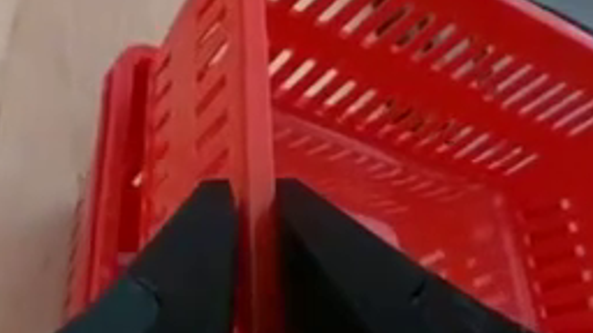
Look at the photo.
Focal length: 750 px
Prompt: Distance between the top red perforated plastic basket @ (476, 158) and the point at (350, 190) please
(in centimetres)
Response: 4.5 cm

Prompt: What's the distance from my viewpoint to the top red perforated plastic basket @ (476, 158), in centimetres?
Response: 23.9 cm

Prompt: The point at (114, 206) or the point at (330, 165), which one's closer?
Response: the point at (114, 206)

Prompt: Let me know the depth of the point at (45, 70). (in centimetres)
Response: 23.4 cm

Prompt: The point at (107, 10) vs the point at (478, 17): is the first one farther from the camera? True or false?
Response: true

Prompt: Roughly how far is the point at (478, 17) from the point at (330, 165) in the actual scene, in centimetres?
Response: 5.6 cm

